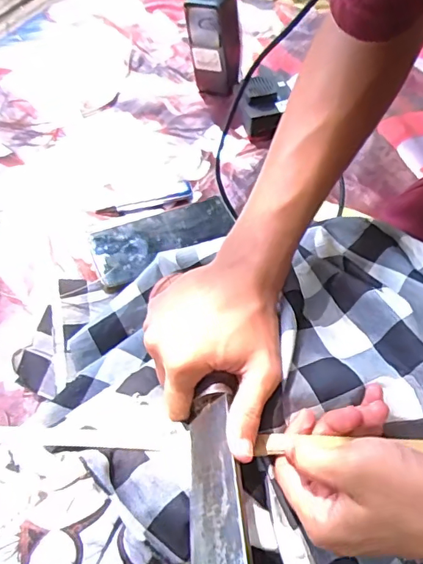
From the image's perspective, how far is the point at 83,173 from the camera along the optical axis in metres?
0.600

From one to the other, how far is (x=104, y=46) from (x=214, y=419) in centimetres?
66.8

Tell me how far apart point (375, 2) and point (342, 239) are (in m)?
0.194

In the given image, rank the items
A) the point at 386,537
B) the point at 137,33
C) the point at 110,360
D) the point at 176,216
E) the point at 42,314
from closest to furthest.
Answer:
1. the point at 386,537
2. the point at 110,360
3. the point at 42,314
4. the point at 176,216
5. the point at 137,33

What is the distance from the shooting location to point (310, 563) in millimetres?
287

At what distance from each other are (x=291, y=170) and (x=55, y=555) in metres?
0.270

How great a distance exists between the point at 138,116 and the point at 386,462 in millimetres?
560

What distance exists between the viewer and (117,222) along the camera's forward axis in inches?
21.76

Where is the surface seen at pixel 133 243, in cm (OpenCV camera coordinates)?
(-8.5, -4.2, 51.4)

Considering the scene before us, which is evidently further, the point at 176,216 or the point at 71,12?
the point at 71,12

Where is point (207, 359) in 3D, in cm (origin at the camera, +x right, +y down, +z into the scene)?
(-0.3, 4.8, 29.7)

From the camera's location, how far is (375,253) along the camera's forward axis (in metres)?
0.377

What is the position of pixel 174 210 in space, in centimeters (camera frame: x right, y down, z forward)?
(-4.3, -8.3, 55.0)

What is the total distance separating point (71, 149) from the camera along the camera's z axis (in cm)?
62.7

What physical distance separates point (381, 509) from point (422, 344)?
11.4cm

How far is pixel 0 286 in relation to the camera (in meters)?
0.511

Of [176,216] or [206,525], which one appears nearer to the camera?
[206,525]

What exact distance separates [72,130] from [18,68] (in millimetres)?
184

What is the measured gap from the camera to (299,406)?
1.035 ft

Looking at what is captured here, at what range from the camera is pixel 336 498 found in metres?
0.260

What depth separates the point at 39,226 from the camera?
0.545 meters

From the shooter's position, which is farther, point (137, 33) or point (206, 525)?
point (137, 33)

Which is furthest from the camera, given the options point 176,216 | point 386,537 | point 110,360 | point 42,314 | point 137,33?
point 137,33
